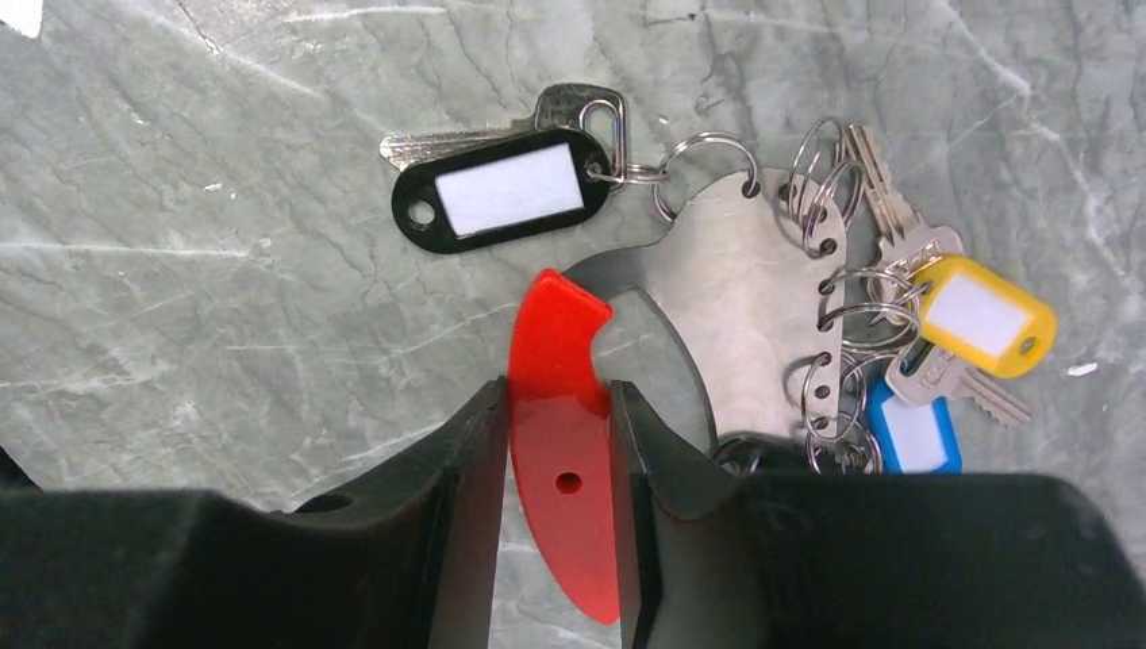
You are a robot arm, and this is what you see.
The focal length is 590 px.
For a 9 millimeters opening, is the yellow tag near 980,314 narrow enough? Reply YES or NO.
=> NO
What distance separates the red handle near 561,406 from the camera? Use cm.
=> 15.0 centimeters
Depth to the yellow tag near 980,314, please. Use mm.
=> 148 millimeters
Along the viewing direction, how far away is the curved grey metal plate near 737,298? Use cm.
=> 14.6 centimeters
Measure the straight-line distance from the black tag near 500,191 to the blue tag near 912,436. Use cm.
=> 12.9 centimeters
